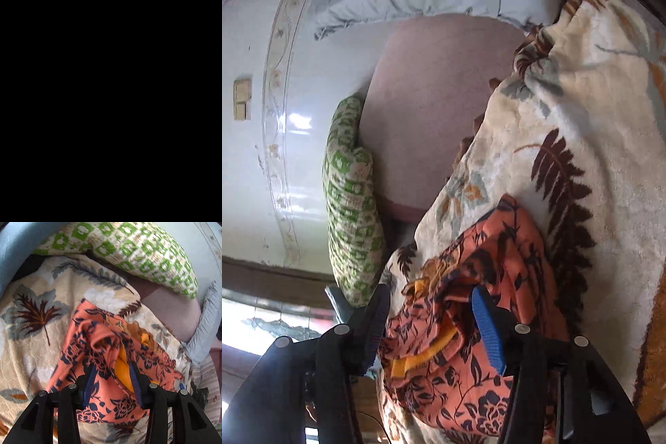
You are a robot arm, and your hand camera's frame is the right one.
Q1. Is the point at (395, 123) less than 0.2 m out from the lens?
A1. nope

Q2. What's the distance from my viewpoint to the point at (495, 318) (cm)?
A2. 8.7

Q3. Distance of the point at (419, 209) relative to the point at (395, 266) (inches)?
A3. 5.8

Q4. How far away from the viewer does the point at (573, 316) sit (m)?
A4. 0.136

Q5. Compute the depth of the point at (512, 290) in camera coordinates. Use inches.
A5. 5.8

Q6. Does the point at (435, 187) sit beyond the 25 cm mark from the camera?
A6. yep

